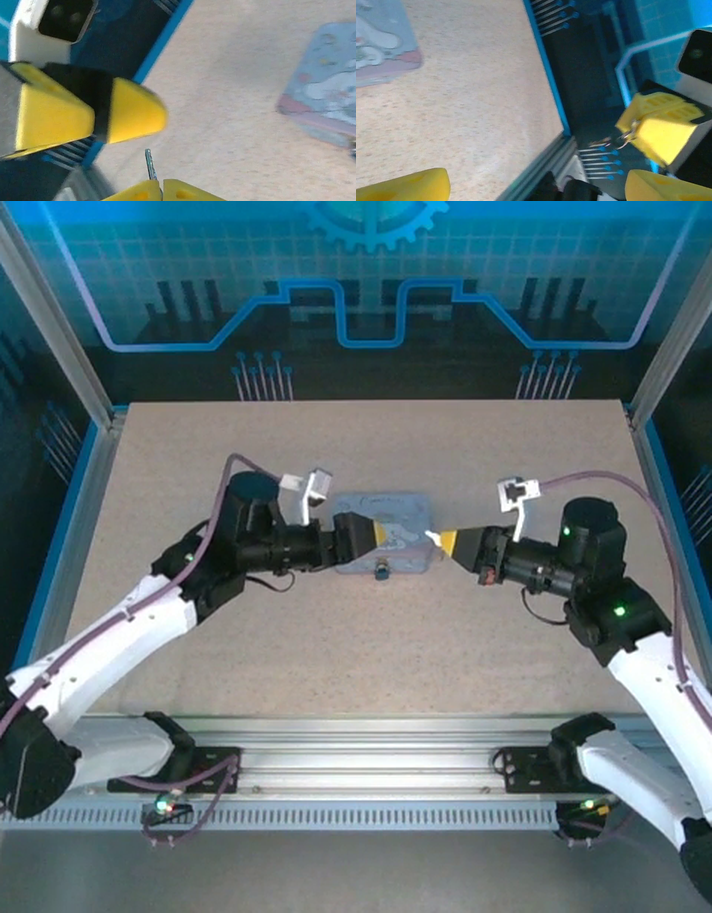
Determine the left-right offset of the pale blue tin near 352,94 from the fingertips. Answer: Right by 193 millimeters
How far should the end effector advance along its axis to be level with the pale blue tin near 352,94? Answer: Approx. 191 millimeters
